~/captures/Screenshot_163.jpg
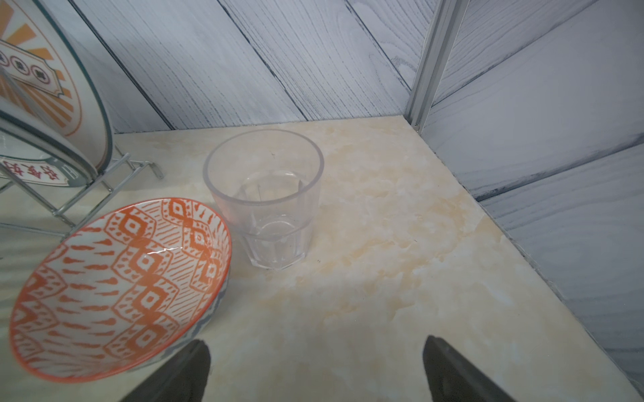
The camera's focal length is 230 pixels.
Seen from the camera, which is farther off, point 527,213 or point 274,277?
Point 527,213.
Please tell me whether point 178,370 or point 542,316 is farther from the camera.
Point 542,316.
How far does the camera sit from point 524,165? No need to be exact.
Around 268 millimeters.
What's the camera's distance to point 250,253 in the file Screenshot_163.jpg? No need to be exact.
Around 183 millimeters.
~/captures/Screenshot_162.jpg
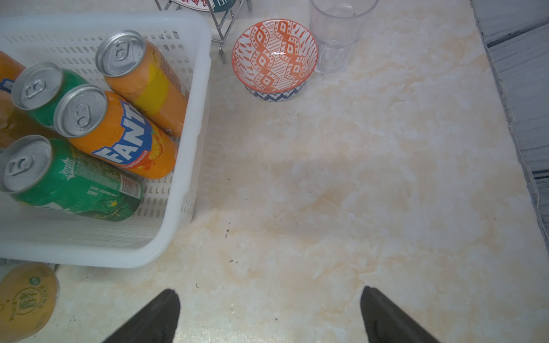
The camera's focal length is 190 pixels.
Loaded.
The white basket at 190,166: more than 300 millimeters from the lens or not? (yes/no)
No.
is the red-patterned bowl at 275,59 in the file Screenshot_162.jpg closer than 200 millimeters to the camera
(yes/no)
No.
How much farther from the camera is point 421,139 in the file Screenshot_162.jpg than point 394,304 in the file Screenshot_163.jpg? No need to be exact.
80 millimeters.
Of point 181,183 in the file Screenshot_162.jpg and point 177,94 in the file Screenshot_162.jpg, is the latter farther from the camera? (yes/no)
Yes.
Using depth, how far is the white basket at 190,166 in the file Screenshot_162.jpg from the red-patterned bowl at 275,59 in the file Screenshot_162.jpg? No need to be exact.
Around 225 millimeters.
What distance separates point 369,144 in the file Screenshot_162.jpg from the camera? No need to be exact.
Around 270 millimeters.
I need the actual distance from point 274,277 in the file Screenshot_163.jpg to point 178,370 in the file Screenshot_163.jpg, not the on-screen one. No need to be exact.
Around 124 millimeters.
